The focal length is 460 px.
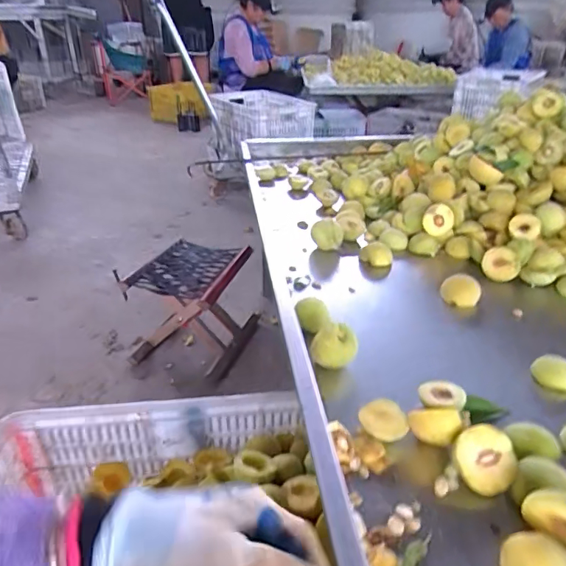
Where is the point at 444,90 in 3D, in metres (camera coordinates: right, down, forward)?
(0.884, -1.053, 2.539)

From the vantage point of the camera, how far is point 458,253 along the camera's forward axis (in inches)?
34.77

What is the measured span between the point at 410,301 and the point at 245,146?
873 millimetres

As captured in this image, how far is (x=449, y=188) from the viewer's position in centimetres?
95.8

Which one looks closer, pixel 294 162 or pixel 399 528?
pixel 399 528

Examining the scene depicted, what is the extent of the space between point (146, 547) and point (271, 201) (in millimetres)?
918

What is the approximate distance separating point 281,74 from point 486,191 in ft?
6.989

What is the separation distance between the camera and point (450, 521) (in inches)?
16.64

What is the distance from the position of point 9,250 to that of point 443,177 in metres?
1.501

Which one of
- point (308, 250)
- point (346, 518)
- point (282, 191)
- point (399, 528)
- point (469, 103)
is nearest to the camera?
point (346, 518)

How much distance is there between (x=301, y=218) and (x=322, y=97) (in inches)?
72.58

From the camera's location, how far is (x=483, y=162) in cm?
93.8

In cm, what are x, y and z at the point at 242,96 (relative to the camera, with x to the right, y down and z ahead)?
(-19.1, -89.0, 221.5)

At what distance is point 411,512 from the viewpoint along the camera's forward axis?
425 mm

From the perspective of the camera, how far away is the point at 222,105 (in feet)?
6.787

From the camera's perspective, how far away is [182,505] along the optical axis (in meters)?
0.260

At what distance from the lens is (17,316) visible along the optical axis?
1.324 metres

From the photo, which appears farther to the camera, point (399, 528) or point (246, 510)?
point (399, 528)

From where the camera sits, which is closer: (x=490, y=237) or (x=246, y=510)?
(x=246, y=510)

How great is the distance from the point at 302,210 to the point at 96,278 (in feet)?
2.563

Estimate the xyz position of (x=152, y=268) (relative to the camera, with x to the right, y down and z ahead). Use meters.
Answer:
(-0.314, -0.035, 1.121)

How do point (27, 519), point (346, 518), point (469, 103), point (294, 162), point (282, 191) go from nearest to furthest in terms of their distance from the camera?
1. point (27, 519)
2. point (346, 518)
3. point (282, 191)
4. point (294, 162)
5. point (469, 103)

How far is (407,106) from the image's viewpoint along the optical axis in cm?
270.8
